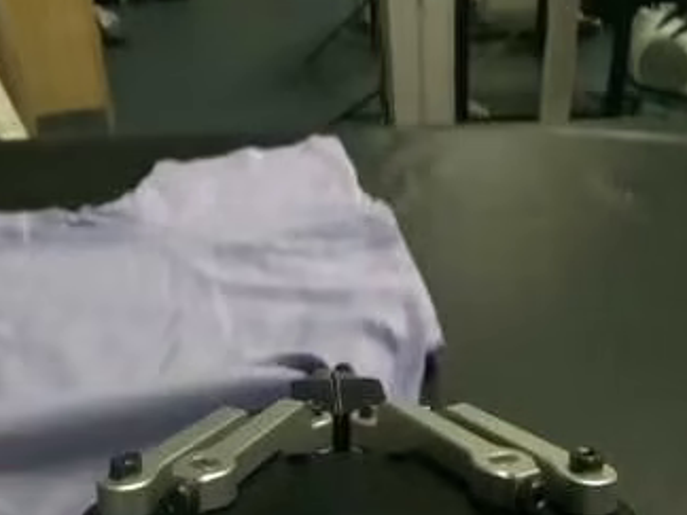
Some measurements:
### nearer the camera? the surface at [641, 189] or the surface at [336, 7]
the surface at [641, 189]

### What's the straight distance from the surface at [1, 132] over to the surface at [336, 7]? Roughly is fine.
3.2 meters

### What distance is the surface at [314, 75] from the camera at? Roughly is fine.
3.1 meters

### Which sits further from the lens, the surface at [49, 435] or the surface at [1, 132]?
the surface at [1, 132]

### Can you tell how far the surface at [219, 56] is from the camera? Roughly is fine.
3.5 meters

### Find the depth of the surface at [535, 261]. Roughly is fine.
0.4 meters

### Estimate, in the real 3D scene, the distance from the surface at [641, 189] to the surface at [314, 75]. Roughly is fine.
2.8 meters

